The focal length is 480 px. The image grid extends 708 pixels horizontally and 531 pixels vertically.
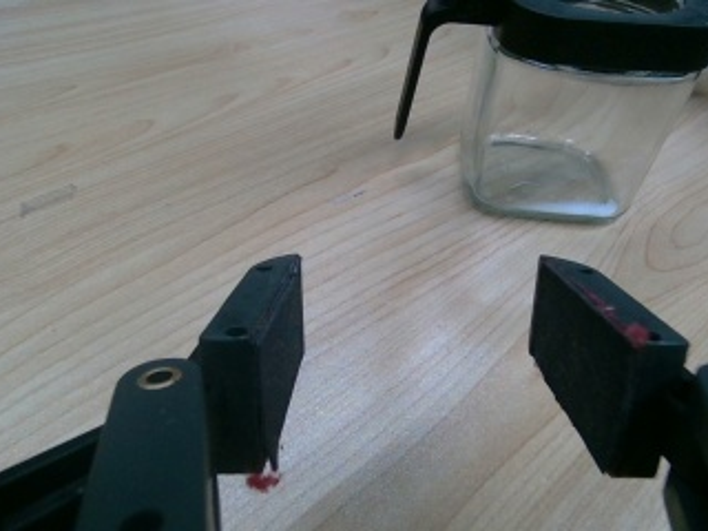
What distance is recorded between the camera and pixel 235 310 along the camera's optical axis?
79mm

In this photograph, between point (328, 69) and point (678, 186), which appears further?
point (328, 69)

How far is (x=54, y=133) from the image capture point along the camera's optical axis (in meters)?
0.24

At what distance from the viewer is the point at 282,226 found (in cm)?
19.7

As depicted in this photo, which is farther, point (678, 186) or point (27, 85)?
point (27, 85)

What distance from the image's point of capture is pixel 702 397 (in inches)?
2.40

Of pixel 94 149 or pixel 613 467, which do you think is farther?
pixel 94 149

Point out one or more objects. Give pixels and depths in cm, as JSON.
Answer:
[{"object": "jar", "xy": [567, 122], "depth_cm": 17.2}]

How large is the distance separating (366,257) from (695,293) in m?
0.12

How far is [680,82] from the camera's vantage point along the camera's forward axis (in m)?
0.16

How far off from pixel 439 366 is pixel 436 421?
0.02 m

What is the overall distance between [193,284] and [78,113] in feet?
0.49

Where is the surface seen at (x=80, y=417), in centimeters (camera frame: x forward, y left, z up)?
(13.7, 7.7, -4.3)

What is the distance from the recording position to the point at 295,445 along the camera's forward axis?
0.13 meters

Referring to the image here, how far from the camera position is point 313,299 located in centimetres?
17.0

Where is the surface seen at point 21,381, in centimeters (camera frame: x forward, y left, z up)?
(14.5, 9.9, -3.4)

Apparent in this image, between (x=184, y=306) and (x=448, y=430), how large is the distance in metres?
0.10

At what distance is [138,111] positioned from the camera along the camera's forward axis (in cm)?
26.0
